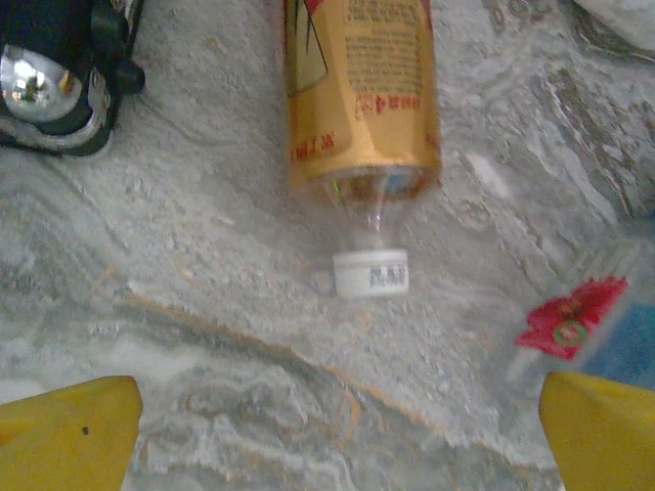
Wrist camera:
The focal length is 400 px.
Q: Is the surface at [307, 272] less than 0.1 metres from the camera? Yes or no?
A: no
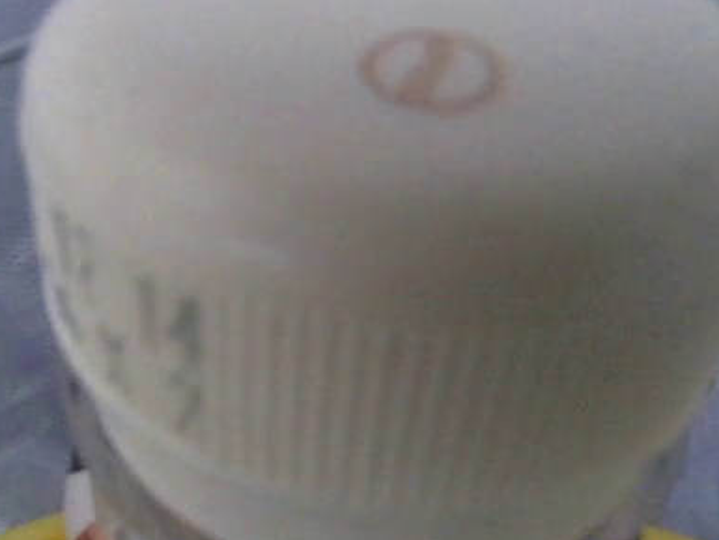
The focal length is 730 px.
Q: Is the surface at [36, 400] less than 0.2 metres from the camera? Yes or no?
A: no
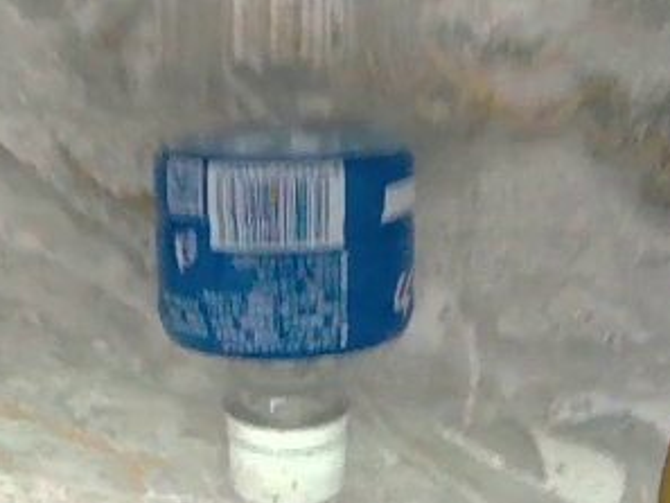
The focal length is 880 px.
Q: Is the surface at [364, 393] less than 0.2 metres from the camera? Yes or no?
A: no
